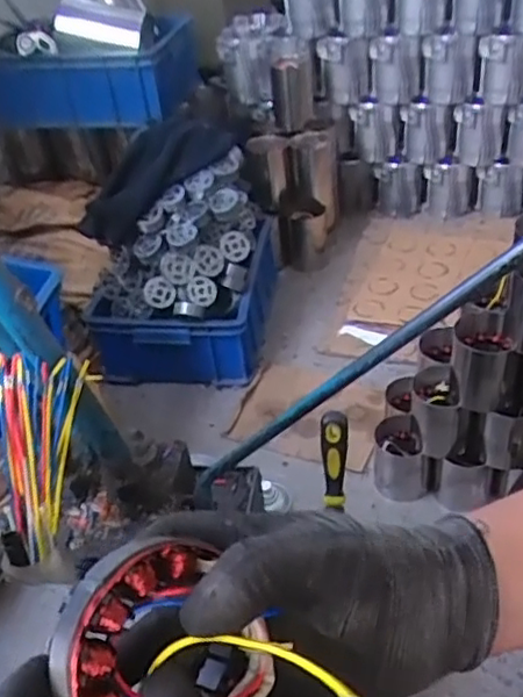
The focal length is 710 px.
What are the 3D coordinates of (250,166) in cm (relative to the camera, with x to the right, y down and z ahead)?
(-2.2, -39.2, 159.6)

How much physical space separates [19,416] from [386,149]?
142.2cm

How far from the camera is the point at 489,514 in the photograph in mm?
330

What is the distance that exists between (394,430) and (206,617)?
85.1cm

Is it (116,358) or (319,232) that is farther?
(319,232)

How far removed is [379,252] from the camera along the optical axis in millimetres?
1655

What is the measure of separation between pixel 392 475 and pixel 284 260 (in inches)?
27.88

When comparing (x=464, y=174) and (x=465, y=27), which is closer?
(x=465, y=27)

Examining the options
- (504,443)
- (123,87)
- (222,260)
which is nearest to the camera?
(504,443)

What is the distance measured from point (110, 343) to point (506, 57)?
1088mm

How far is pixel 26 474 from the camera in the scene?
1.826 feet

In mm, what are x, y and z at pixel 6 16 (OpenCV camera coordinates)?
(-574, -746, 1732)

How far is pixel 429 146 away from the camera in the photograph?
1765 millimetres

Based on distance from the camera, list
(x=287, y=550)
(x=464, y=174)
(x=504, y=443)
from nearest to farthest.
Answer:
(x=287, y=550)
(x=504, y=443)
(x=464, y=174)

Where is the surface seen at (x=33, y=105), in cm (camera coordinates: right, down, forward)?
(-47.9, -51.0, 159.3)

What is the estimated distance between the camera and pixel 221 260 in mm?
1264

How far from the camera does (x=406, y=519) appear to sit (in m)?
1.06

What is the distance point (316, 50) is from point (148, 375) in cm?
84.0

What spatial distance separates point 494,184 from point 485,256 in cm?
20.8

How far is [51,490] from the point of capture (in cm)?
56.1

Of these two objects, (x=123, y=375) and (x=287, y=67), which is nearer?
(x=123, y=375)

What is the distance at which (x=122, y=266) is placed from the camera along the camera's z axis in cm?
129.0

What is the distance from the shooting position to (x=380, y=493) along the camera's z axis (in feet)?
3.53
